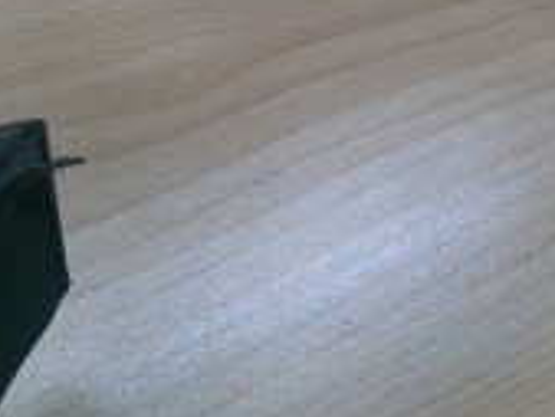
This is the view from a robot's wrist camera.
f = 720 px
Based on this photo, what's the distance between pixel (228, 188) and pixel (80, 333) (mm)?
44 millimetres
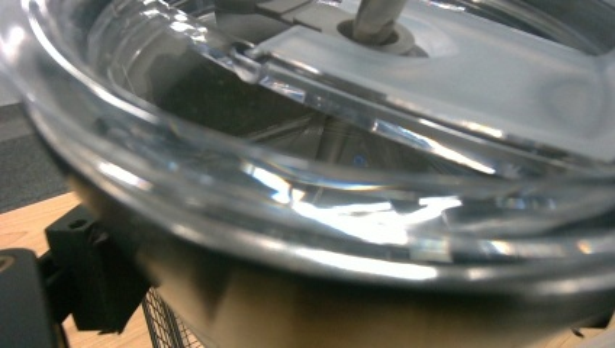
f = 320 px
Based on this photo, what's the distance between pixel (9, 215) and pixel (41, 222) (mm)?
39 millimetres
